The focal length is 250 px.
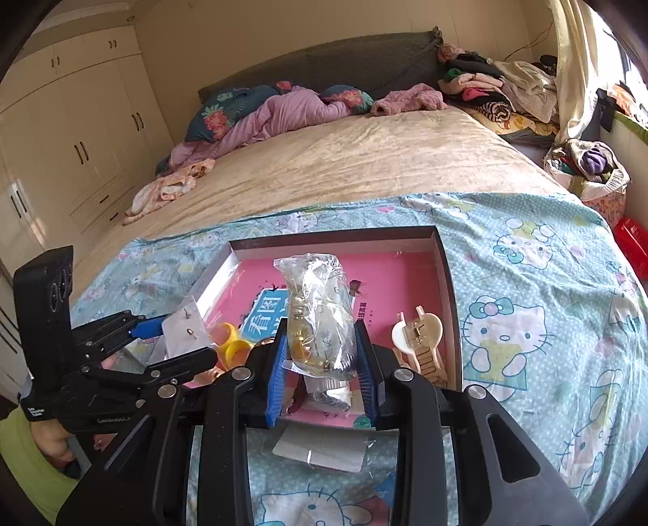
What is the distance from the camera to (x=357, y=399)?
0.183 metres

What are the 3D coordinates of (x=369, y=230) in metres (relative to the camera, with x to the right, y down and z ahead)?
(0.060, -0.044, 0.303)

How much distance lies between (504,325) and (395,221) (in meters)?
0.226

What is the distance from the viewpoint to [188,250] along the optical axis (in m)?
0.465

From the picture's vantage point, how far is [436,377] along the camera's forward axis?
16.5 centimetres

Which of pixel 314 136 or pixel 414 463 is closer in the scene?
pixel 414 463

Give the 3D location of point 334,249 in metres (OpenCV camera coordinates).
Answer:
(0.017, -0.021, 0.330)

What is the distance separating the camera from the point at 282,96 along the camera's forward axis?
4.089 ft

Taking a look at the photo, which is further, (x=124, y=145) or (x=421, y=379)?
(x=124, y=145)

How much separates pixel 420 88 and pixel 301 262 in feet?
5.189

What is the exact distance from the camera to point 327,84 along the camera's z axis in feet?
4.982

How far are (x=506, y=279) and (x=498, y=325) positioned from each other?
6.9cm

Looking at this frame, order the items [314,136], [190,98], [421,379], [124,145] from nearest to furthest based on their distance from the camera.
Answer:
[421,379]
[314,136]
[124,145]
[190,98]

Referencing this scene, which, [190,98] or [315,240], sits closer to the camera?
[315,240]

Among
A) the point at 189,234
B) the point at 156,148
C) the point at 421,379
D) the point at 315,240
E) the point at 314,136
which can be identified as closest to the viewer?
the point at 421,379

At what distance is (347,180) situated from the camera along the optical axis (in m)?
0.537

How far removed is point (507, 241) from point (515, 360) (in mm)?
186

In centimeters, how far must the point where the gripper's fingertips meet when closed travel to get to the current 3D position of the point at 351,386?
9.6

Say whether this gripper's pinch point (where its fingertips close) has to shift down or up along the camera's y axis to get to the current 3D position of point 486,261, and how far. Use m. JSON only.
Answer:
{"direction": "up", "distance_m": 0.041}

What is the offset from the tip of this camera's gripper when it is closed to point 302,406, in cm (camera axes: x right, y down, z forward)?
(-1.8, 8.4, 5.8)

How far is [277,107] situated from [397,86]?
92.3cm

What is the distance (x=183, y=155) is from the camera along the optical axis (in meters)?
1.218

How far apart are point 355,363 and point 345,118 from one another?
146.4 centimetres

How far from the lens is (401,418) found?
6.4cm

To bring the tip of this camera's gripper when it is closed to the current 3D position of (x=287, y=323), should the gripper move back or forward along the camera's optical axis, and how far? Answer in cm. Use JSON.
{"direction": "back", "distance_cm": 1.9}

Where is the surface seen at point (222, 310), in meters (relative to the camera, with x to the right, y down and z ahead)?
(-0.131, 0.059, 0.306)

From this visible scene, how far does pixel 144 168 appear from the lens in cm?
198.5
